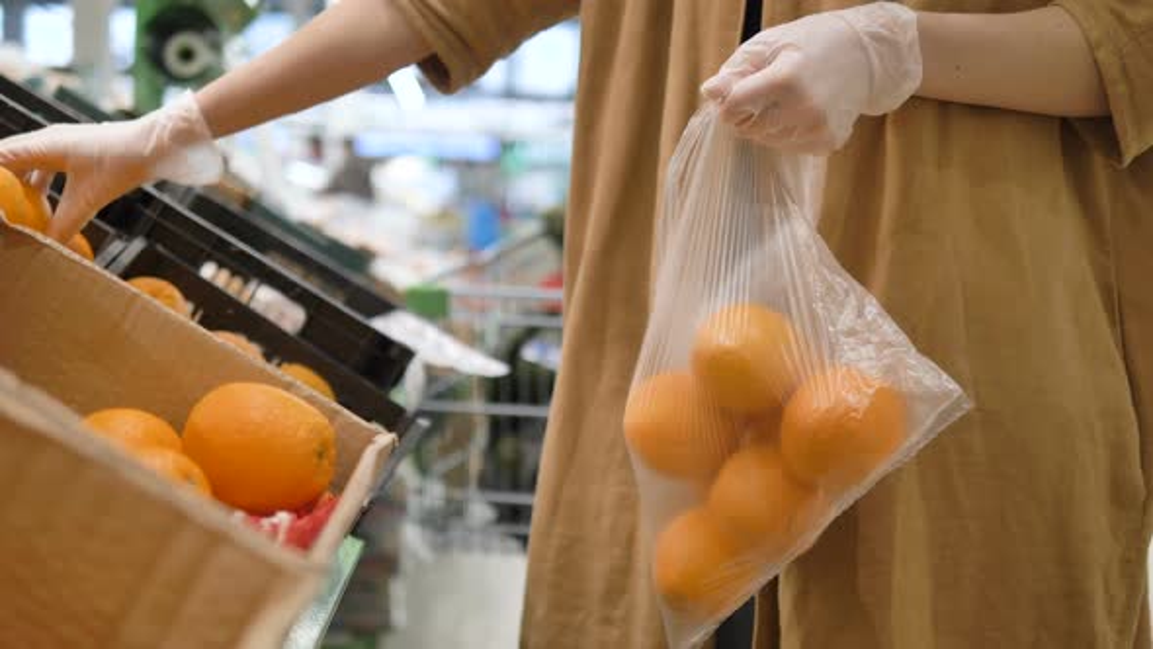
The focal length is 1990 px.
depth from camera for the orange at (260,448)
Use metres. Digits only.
1.11

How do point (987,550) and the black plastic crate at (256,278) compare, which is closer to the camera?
point (987,550)

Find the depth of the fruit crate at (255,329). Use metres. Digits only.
1.64

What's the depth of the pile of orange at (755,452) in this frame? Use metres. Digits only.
1.24

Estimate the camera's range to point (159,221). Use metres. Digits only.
1.72

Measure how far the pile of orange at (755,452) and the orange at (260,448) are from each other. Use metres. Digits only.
0.32

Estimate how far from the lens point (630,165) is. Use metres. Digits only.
1.47

